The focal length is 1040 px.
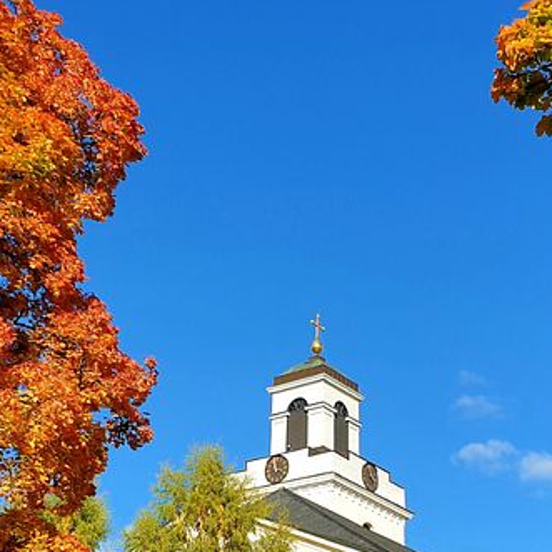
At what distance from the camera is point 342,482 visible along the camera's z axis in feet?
135

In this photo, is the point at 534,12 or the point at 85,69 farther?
the point at 85,69

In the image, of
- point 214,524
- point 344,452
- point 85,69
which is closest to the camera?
point 85,69

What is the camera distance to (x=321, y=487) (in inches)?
1614

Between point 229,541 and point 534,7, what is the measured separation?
76.2ft

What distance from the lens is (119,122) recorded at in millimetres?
14814

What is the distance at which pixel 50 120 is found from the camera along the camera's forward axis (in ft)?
43.3

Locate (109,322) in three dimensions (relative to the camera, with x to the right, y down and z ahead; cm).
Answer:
(-222, 62, 1371)

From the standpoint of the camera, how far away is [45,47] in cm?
1471

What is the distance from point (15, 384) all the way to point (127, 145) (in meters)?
4.25

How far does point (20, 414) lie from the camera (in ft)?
38.2

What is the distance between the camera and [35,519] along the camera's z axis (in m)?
12.8

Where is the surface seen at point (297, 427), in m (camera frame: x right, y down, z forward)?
(0.89, 6.29, 42.80)

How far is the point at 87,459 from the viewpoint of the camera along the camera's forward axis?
42.6ft

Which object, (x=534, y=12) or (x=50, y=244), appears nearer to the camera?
(x=534, y=12)

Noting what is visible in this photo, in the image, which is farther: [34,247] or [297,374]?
[297,374]

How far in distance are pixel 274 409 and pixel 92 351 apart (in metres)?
30.8

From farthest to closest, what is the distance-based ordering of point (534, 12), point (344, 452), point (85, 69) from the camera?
point (344, 452), point (85, 69), point (534, 12)

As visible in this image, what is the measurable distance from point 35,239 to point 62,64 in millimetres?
3079

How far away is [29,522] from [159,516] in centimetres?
1605

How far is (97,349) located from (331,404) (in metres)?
30.4

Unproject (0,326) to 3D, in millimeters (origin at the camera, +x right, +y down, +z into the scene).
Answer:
(-3179, 578, 11870)

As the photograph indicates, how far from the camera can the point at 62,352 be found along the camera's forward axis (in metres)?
13.2
